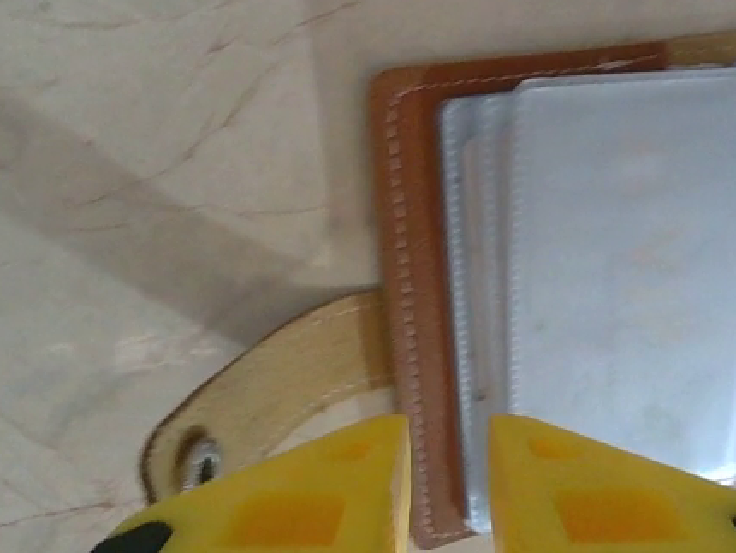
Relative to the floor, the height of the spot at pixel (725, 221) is 16mm.
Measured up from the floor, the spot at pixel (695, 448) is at 15mm.
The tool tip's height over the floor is 42mm.
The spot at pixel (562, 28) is 0mm above the floor.
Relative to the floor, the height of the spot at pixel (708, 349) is 16mm.
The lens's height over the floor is 117mm.
